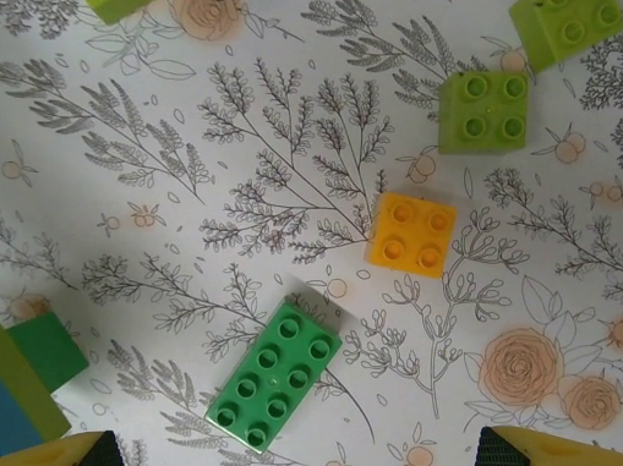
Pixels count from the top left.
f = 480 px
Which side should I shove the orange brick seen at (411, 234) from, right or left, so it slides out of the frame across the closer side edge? Left.
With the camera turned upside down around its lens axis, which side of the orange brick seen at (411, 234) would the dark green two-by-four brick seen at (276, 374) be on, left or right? Right.
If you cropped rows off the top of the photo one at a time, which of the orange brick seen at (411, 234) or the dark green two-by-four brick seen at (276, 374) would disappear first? The orange brick.
